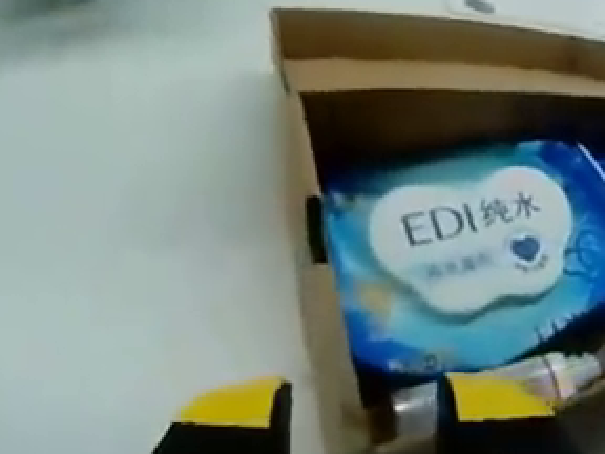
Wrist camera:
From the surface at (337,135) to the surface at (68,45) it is 13.0 in.
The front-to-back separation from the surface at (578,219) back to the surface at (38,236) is 1.6 in.
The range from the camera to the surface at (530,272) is 7.7 in.
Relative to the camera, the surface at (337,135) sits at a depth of 8.5 in.
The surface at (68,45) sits 14.8 in from the camera.
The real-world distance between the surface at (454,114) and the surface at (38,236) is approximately 10.2 in.
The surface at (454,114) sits 8.4 in from the camera.
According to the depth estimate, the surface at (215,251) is 9.9 in from the camera.
